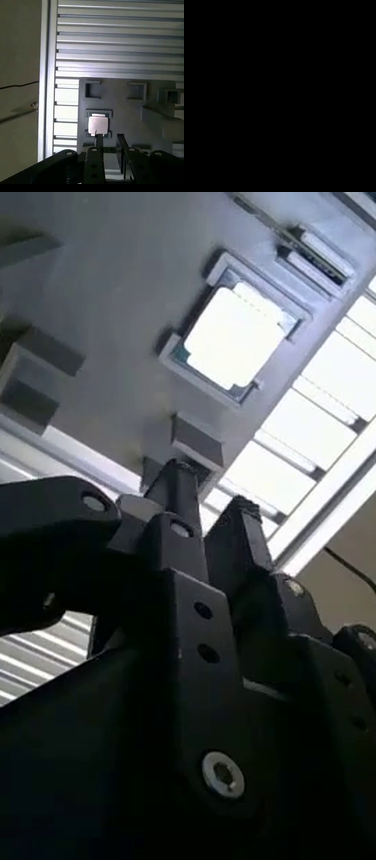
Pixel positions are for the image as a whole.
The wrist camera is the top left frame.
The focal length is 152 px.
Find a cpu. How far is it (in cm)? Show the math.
Pixel: (98, 124)
Endpoints: (88, 125), (108, 125)
Apparent span = 108 − 88 = 20 px
True span ≈ 4.3 cm
Depth = focal length × true span ÷ apparent span = 152 × 4.3 ÷ 20 = 32.7 cm
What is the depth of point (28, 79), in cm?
114.8
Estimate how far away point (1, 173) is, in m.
1.193
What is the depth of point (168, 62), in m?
0.340
